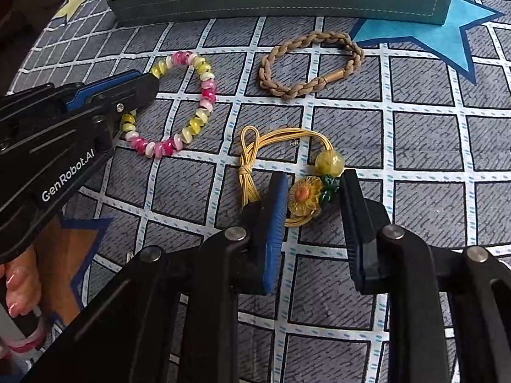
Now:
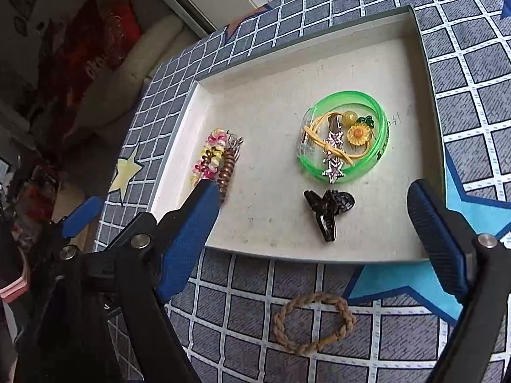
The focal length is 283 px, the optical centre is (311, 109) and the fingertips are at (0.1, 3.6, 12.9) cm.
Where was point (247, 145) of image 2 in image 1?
out of view
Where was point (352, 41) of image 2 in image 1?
out of view
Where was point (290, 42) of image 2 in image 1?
out of view
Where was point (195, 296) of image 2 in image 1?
[147, 66]
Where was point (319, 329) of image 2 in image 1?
[317, 71]
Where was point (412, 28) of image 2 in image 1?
out of view
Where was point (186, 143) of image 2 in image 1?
out of view
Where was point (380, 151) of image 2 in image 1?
out of view
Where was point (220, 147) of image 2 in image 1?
out of view
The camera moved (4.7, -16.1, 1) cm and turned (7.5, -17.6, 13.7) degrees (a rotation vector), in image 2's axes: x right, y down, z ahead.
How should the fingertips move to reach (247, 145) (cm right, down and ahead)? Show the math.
Match in image 1: out of view, so can't triangulate
Depth by eye ~ 28.7 cm
Right of the camera ~ -6.7 cm
Down from the camera ~ 3.8 cm
Offset = (right, down, depth) - fingertips = (-6.7, 3.8, 28.7) - (0.1, 3.6, 12.9) = (-6.8, 0.2, 15.8) cm
Between the fingers? no
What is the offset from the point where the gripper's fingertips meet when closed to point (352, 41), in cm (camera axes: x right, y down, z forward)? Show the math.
Match in image 1: out of view, so can't triangulate
Depth by eye ~ 28.2 cm
Right of the camera ~ 4.2 cm
Down from the camera ~ -6.9 cm
Offset = (right, down, depth) - fingertips = (4.2, -6.9, 28.2) - (0.1, 3.6, 12.9) = (4.1, -10.5, 15.3) cm
Between the fingers? no
